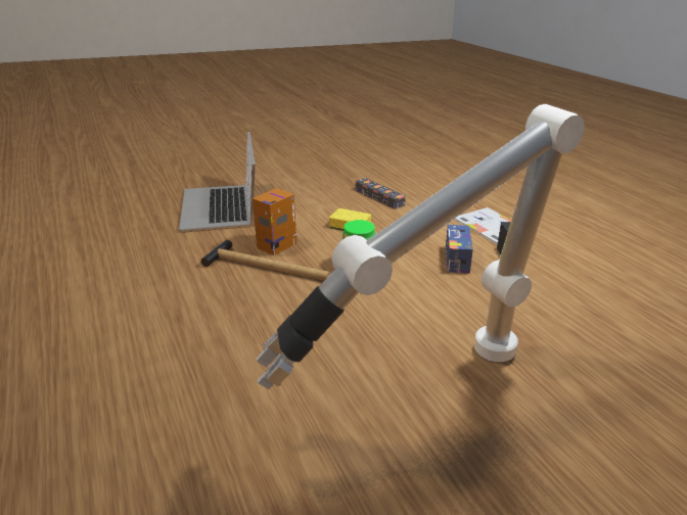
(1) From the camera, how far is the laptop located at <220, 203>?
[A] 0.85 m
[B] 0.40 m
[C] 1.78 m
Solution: C
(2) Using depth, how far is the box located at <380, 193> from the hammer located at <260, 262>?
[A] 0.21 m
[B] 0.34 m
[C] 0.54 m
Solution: C
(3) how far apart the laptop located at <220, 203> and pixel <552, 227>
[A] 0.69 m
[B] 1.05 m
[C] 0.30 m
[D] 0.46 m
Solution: B
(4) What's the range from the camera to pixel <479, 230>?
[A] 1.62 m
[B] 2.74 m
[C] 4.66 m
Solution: A
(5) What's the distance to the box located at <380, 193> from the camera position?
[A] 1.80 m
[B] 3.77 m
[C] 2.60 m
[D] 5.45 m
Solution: A
